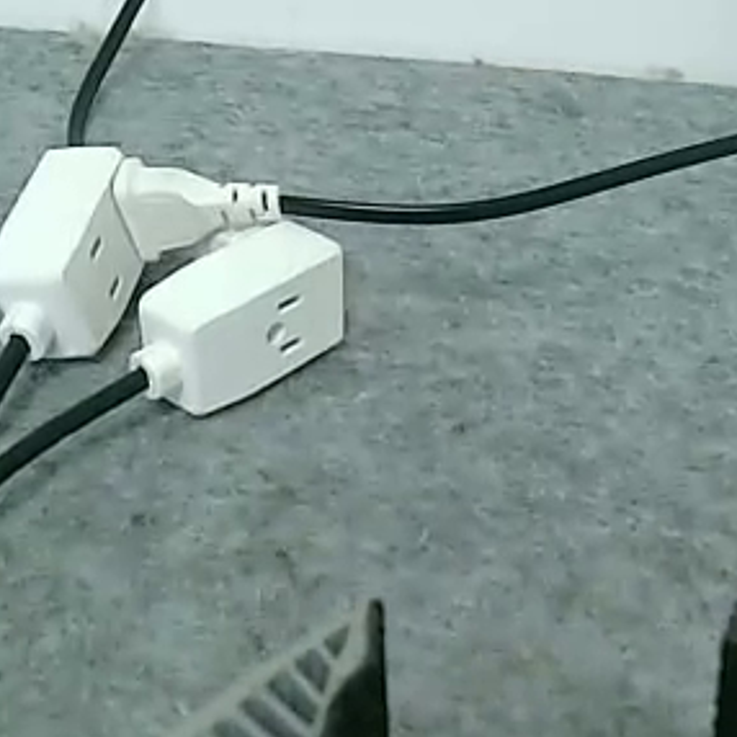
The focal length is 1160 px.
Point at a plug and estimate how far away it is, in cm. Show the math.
Position in the image: (246, 315)
Opposite edges: (144, 370), (341, 259)
Span in pixels = √((341 − 144)² + (370 − 259)²) = 226 px
Physical span ≈ 5.7 cm
Distance = focal length × physical span ÷ span in pixels = 1160 × 5.7 ÷ 226 = 29.3 cm
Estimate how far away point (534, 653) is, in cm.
24.5
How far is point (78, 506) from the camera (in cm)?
25.2
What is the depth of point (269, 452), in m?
0.274
